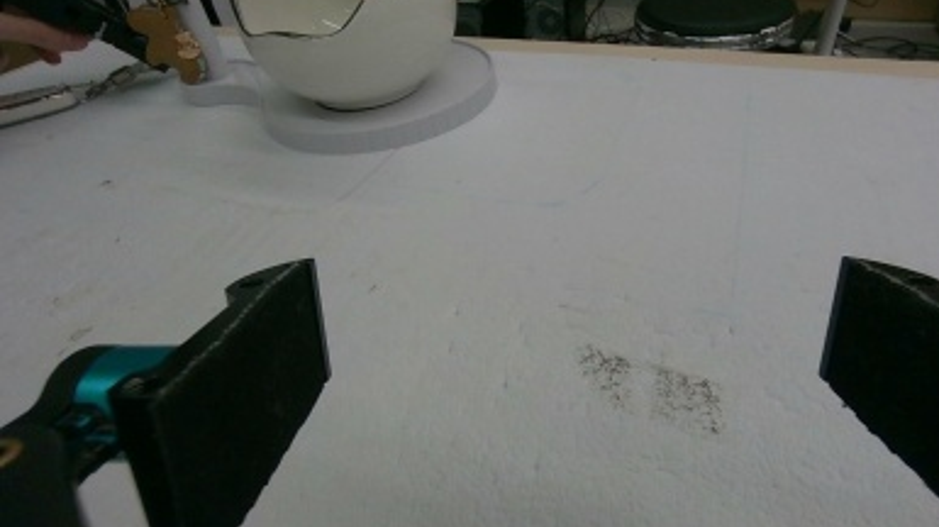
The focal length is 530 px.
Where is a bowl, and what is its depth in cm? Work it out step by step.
Position in the image: (347, 25)
Edges: (245, 37), (449, 37)
Apparent size = 449 - 245 = 204 px
Real size ≈ 11.8 cm
Distance = focal length · real size / apparent size = 530 · 11.8 / 204 = 30.7 cm
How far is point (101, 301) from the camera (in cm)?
24.3
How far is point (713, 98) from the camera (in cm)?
34.3
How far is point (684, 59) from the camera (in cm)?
39.9
